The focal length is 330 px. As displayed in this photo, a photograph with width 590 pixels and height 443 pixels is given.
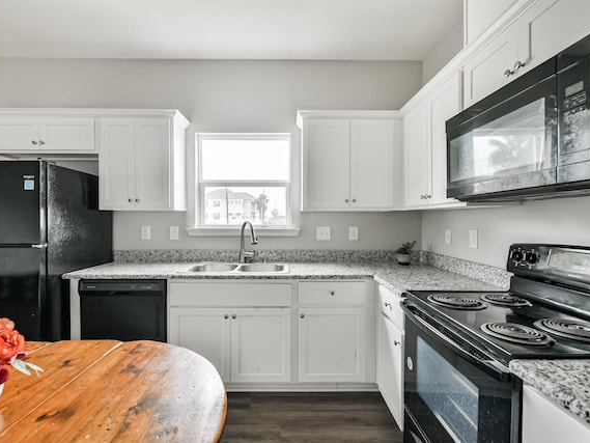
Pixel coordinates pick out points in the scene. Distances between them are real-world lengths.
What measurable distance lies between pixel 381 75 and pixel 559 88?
2.17 metres

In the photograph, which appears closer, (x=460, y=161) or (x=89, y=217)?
(x=460, y=161)

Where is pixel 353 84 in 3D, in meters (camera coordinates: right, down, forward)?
(0.53, -1.26, 3.01)

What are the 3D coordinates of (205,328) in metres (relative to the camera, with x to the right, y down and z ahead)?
(-0.63, 0.75, 2.28)

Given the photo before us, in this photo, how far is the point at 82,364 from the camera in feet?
3.73

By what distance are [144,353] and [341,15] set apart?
2437 millimetres

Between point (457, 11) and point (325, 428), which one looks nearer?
point (325, 428)

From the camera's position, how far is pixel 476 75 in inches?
65.5

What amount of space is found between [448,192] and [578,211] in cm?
53

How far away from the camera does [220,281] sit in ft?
7.50

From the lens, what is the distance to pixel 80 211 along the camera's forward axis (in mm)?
2439

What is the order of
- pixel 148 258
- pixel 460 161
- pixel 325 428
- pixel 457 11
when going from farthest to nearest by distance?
1. pixel 148 258
2. pixel 457 11
3. pixel 325 428
4. pixel 460 161

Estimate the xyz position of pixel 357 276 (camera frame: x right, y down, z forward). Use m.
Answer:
(0.44, 0.39, 2.33)

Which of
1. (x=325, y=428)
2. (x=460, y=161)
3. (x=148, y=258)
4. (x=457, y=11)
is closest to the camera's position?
(x=460, y=161)

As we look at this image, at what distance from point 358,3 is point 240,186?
66.6 inches

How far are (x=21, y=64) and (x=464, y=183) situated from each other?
3.76 meters

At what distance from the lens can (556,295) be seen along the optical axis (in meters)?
1.40

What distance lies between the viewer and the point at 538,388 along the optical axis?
81 centimetres

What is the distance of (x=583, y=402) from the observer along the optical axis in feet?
2.29

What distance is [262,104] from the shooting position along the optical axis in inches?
117

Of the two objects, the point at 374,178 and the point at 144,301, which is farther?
the point at 374,178

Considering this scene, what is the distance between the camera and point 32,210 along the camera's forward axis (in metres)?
2.05

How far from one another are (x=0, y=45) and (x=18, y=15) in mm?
614
